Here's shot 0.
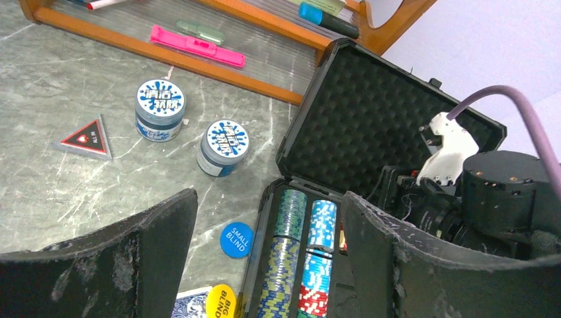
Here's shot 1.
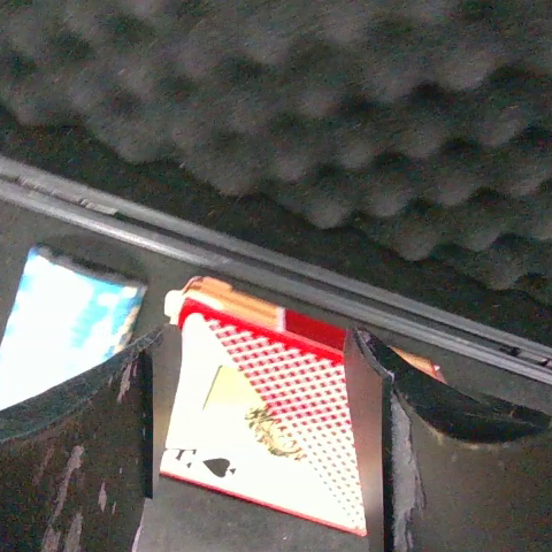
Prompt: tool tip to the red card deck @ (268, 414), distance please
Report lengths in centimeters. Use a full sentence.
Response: From the fingertips, the distance to the red card deck @ (268, 414) comes to 2.7 cm.

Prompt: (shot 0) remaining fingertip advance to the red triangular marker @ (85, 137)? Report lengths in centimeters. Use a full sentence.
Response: The approach depth from the fingertips to the red triangular marker @ (85, 137) is about 18.0 cm.

